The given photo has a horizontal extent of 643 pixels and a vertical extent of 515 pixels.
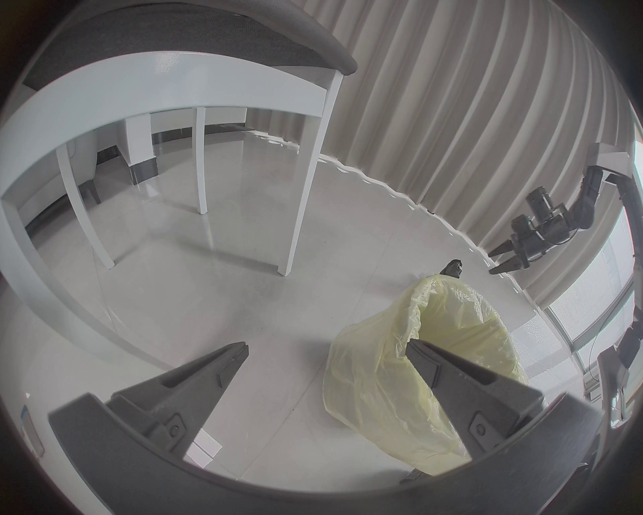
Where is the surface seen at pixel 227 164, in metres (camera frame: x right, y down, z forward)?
(-0.531, -0.526, 0.819)

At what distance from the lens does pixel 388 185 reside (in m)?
1.231

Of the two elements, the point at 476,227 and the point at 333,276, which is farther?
the point at 476,227

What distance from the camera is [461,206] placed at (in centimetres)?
101.9

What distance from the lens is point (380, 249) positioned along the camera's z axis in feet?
2.121

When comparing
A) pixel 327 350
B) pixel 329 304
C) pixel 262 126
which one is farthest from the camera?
pixel 262 126

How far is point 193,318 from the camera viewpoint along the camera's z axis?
298 mm

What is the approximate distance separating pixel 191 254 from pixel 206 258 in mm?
45

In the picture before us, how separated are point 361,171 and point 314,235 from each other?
0.987 metres

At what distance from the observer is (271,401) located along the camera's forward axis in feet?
0.802

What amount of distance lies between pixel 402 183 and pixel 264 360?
4.361 feet

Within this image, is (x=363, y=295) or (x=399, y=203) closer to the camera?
(x=363, y=295)

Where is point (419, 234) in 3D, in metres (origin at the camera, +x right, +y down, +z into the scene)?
(0.529, -0.135, 0.867)

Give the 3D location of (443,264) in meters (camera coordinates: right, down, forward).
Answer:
(0.589, 0.026, 0.740)

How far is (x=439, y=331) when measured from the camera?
241 millimetres

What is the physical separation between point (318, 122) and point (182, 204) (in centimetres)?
59.1

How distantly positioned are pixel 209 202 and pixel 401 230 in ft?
2.835

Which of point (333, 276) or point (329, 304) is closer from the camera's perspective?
point (329, 304)

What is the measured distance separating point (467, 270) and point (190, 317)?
3.912ft

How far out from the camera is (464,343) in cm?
22.3

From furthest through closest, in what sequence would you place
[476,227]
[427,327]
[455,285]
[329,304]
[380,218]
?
[476,227]
[380,218]
[329,304]
[427,327]
[455,285]

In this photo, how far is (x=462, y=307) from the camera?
0.703 feet

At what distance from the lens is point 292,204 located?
1.023 feet
